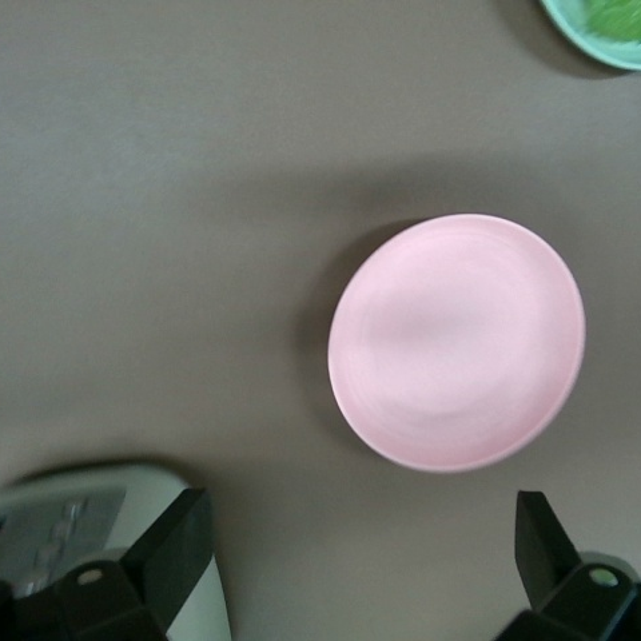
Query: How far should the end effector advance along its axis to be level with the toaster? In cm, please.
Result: 14.8 centimeters
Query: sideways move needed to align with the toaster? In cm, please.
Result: left by 20.8 centimeters
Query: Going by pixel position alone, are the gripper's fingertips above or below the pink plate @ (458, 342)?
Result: below
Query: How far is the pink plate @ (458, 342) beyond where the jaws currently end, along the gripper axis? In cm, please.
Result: 25.1 centimeters
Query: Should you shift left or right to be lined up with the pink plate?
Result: right
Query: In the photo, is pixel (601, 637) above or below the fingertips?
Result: below
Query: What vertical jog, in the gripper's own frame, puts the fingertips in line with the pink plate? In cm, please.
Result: up by 2.7 centimeters
